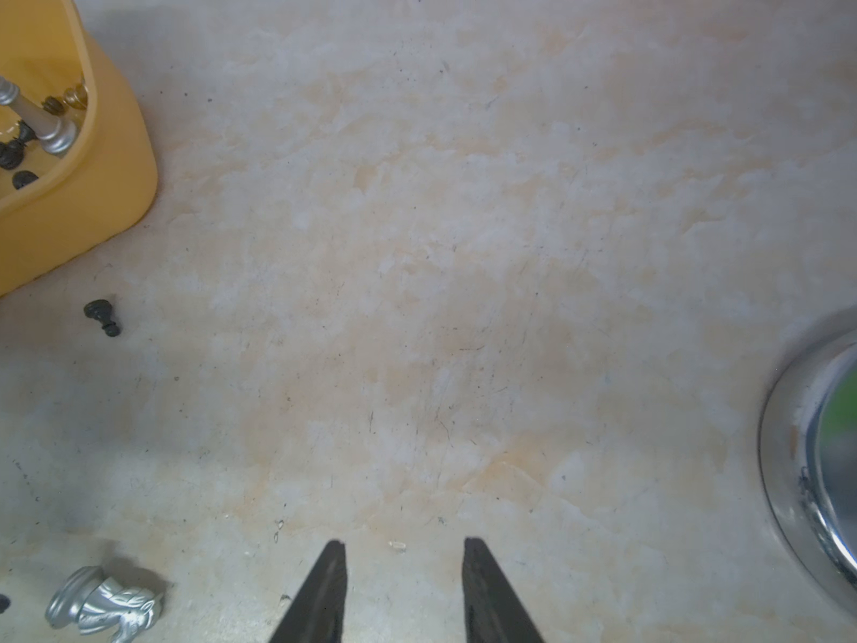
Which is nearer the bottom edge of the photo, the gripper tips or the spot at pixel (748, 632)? The spot at pixel (748, 632) is nearer the bottom of the photo than the gripper tips.
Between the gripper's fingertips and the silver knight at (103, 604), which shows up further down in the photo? In the photo, the silver knight at (103, 604) appears further down.
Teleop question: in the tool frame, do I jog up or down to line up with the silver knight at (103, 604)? Shift down.
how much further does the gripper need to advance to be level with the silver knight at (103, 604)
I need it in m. Around 0.05 meters to go.
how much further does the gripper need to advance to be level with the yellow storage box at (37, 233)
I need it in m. Around 0.17 meters to go.
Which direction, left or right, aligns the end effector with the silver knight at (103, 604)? Left, judging by the image.
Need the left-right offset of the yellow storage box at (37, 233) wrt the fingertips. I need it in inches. I'd say 9 inches to the left.
